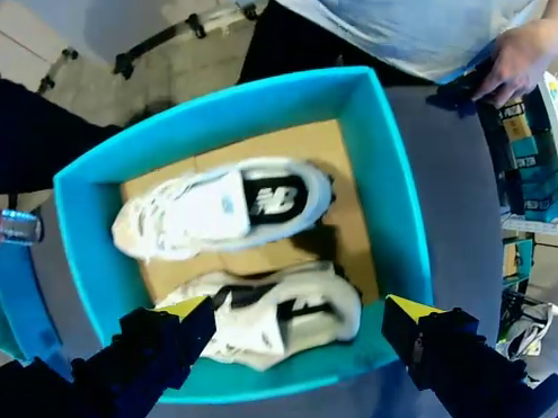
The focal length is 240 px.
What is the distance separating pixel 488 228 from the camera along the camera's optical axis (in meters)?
0.33

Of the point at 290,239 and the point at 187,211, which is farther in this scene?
the point at 290,239

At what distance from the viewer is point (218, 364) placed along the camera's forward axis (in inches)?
10.36

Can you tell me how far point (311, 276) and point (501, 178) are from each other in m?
1.27

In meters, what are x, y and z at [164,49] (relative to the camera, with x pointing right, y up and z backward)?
(-0.735, 0.981, -1.094)

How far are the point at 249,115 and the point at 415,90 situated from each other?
296 mm

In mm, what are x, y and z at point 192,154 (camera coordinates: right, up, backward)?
(-123, 76, -314)

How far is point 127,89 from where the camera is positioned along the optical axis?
3.600 ft

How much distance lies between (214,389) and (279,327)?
0.11 metres

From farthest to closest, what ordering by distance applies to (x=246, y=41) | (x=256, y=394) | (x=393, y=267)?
(x=246, y=41)
(x=393, y=267)
(x=256, y=394)

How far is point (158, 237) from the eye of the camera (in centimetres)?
23.6

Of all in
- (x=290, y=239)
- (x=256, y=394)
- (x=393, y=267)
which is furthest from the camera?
(x=290, y=239)

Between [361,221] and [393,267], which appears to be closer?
[393,267]

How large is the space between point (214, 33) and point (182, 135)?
4.371ft

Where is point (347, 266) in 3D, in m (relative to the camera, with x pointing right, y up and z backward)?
(0.099, -0.083, -0.326)

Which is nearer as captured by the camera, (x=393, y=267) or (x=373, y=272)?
(x=393, y=267)

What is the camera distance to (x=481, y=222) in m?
0.33

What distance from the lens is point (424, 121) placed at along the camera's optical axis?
0.33 meters

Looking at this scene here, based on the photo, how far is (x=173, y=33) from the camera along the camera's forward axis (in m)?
1.09

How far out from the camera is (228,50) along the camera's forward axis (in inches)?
43.27

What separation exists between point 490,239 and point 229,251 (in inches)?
19.25

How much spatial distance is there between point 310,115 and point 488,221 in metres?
0.40

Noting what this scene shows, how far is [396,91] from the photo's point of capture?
324 millimetres
